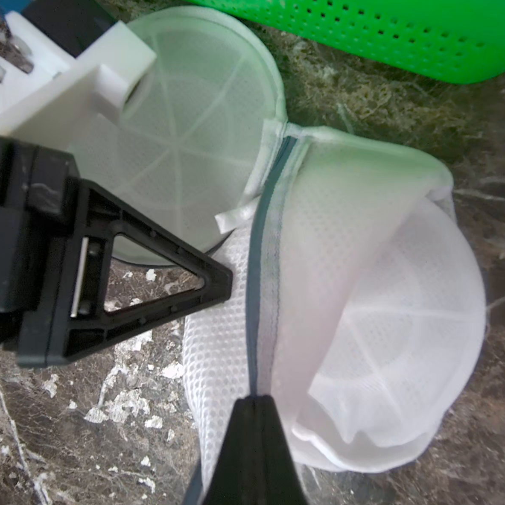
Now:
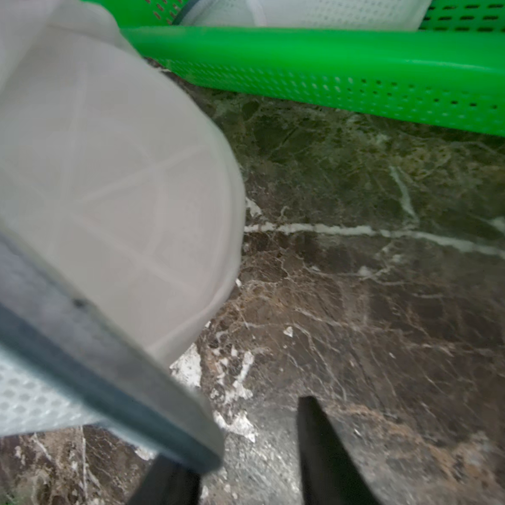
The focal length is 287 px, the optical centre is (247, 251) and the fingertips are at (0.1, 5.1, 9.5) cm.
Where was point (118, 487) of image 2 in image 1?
[69, 456]
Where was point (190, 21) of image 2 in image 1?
out of view
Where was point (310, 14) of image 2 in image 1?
out of view
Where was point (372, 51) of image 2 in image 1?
out of view
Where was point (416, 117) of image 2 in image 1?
[367, 51]
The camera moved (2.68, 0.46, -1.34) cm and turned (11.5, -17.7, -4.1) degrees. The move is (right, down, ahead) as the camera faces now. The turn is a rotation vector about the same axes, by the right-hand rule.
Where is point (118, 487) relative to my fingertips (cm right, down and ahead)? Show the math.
In image 1: (69, 456)
Lens distortion: small, but non-square pixels can throw off triangulation
Depth ≈ 24.9 cm
Right of the camera ≈ -11.3 cm
Down from the camera ≈ 19.1 cm
Offset = (right, down, depth) - fingertips = (-11.3, 19.1, 24.9) - (0.1, 5.1, 9.5) = (-11.4, 14.0, 15.4) cm
Between the fingers? no
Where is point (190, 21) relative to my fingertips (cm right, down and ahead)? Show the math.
In image 1: out of view, so can't triangulate
Depth ≈ 23.3 cm
Right of the camera ≈ -4.7 cm
Down from the camera ≈ -17.5 cm
Offset = (right, down, depth) - fingertips = (-4.7, -17.5, 23.3) - (0.1, 5.1, 9.5) = (-4.8, -22.6, 13.8) cm
Between the fingers? no
